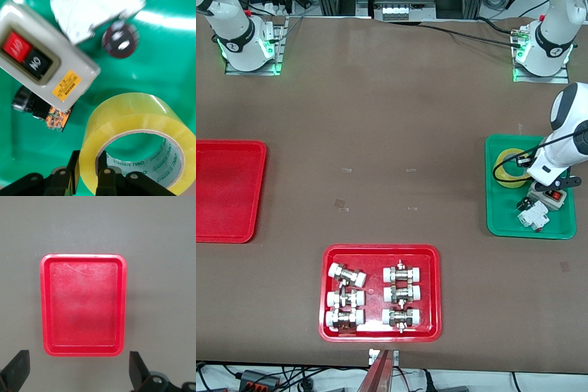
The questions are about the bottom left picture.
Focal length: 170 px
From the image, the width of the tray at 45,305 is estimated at 0.267 meters.
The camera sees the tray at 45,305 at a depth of 0.538 meters.
